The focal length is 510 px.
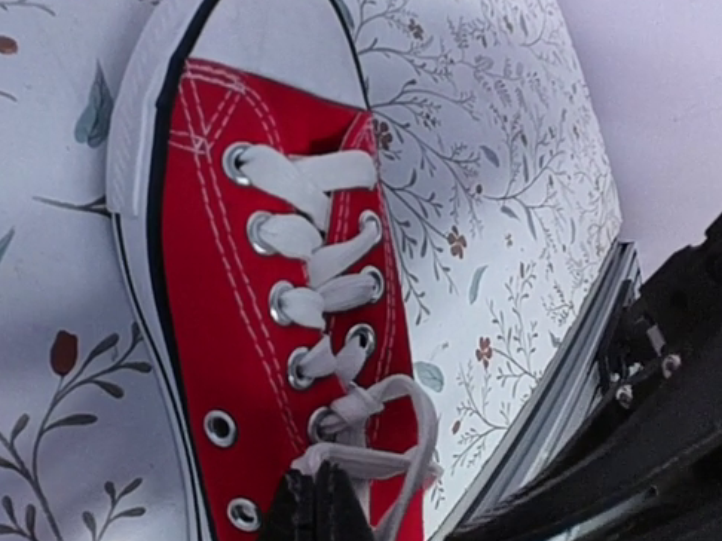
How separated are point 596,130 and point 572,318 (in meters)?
0.318

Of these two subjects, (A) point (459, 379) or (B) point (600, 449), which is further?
(A) point (459, 379)

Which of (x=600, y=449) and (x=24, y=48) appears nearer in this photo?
(x=600, y=449)

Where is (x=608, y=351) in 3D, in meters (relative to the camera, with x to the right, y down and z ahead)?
(0.252, 0.085, 0.473)

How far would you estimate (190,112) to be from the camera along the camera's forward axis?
105 mm

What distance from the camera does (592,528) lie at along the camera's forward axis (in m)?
0.083

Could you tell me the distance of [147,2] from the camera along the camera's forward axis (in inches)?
5.43

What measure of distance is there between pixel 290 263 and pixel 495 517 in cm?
6.9

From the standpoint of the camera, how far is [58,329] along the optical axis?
0.111 m

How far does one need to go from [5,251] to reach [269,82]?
78 mm

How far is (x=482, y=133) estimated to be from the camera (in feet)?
1.018

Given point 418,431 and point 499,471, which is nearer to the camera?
point 418,431

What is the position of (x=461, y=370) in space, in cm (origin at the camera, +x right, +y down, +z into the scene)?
(5.2, 5.1, 25.4)

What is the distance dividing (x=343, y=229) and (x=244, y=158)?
0.035 meters

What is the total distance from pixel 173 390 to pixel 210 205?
0.053 m

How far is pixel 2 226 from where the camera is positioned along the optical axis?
10.2 centimetres

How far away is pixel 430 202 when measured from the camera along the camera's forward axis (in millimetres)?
248

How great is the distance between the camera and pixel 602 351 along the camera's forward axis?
0.468 m

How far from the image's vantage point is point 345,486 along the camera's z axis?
0.086m

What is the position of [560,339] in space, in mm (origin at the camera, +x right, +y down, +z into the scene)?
(157, 55, 377)

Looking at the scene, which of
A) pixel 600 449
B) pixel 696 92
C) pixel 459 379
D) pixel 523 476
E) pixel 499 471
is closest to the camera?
pixel 600 449

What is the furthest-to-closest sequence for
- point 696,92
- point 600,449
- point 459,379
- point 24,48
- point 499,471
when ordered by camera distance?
point 696,92
point 499,471
point 459,379
point 24,48
point 600,449

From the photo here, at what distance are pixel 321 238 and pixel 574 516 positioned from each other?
0.282ft
